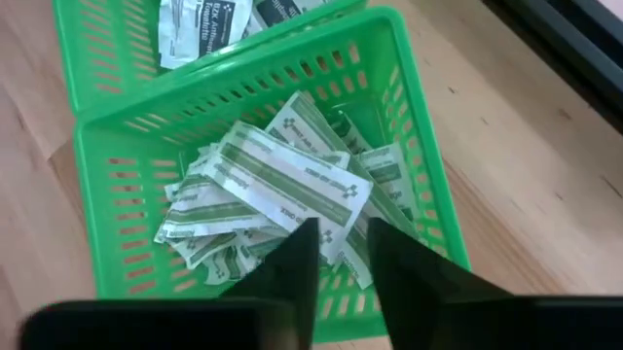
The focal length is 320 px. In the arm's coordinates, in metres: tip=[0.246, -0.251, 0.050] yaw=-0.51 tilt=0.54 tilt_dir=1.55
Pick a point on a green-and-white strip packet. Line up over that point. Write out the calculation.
Green-and-white strip packet: pixel (295, 188)
Where the gripper would land: (351, 225)
Gap right in the image ≈ -0.024 m
Gap up in the image ≈ 0.015 m
Image right, in the arm's axes = (cos(yaw), sin(yaw)) = (cos(-0.51), sin(-0.51)) = (0.873, -0.488)
Image up, in the arm's axes = (-sin(yaw), cos(yaw)) = (0.488, 0.873)
Move = gap right × image right + gap up × image up = -0.024 × (0.873, -0.488) + 0.015 × (0.488, 0.873) = (-0.014, 0.025) m
Target = tip + move = (0.246, -0.251) + (-0.014, 0.025) = (0.232, -0.226) m
Distance to move = √((-0.014)² + 0.025²) = 0.029 m
Lined up to begin with (within 0.02 m)? 0.029 ≥ 0.02, so no
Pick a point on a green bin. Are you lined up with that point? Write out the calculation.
Green bin: pixel (345, 61)
Where the gripper would land: (351, 225)
Gap right in the image ≈ -0.004 m
Gap up in the image ≈ 0.070 m
Image right, in the arm's axes = (cos(yaw), sin(yaw)) = (cos(-0.51), sin(-0.51)) = (0.873, -0.488)
Image up, in the arm's axes = (-sin(yaw), cos(yaw)) = (0.488, 0.873)
Move = gap right × image right + gap up × image up = -0.004 × (0.873, -0.488) + 0.070 × (0.488, 0.873) = (0.031, 0.063) m
Target = tip + move = (0.246, -0.251) + (0.031, 0.063) = (0.277, -0.188) m
Distance to move = √(0.031² + 0.063²) = 0.070 m
Lined up (within 0.02 m)? 0.070 ≥ 0.02, so no
